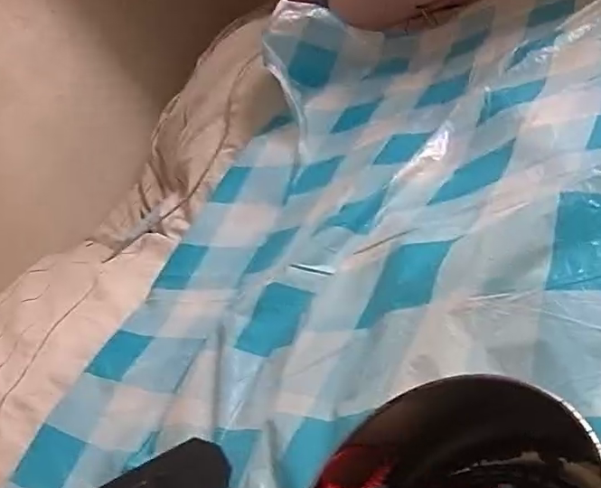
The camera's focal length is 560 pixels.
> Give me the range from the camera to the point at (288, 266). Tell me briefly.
I'd estimate 40.0 cm.
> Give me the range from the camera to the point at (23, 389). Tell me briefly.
I'd estimate 43.8 cm.
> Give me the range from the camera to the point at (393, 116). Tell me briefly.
I'd estimate 57.9 cm.
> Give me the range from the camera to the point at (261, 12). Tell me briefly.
I'd estimate 92.6 cm.
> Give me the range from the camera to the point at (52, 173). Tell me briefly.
I'd estimate 85.0 cm.
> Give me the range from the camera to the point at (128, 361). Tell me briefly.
I'd estimate 44.9 cm.
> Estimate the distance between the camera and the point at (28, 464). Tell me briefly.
37.7 cm.
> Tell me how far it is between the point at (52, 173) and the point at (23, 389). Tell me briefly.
Approximately 50.4 cm.
